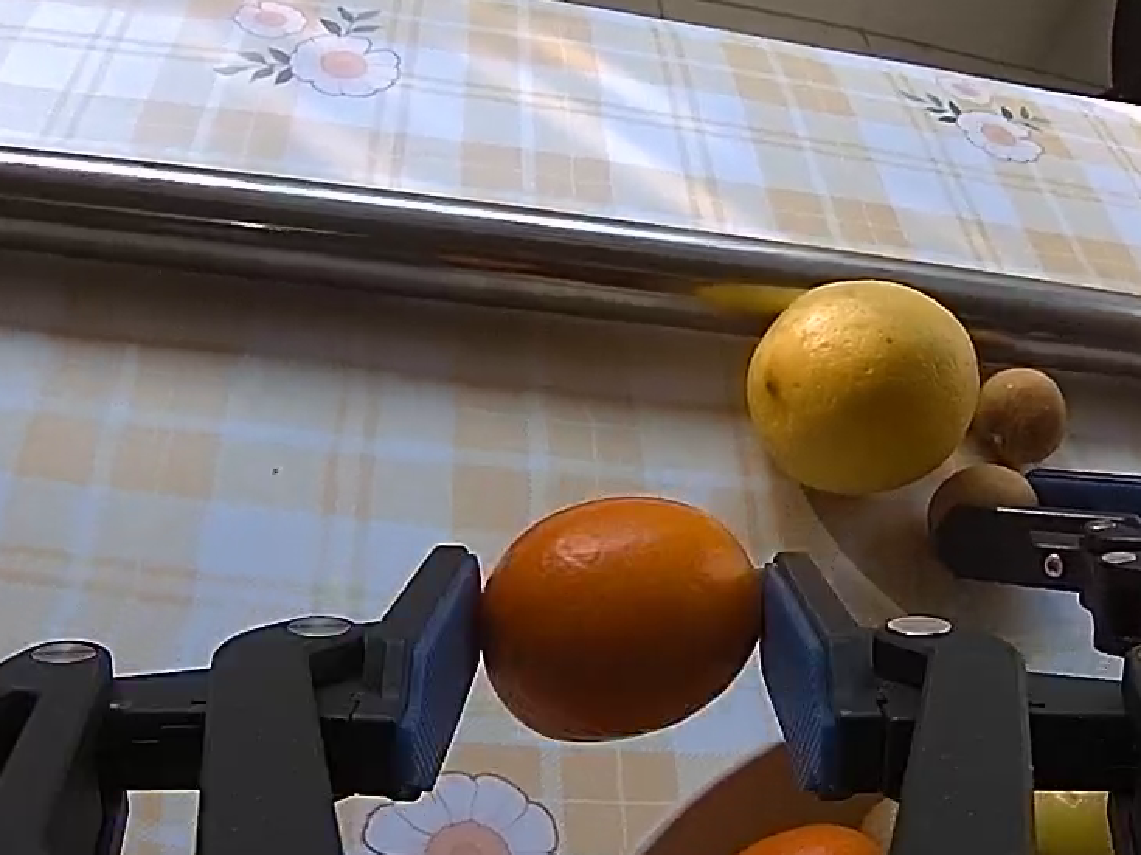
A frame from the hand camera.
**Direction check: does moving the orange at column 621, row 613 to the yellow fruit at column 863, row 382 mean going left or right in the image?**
right

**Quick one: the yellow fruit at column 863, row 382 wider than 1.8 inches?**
yes

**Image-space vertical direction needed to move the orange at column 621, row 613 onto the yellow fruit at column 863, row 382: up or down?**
up

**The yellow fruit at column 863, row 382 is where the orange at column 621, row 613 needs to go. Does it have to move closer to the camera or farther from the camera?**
farther

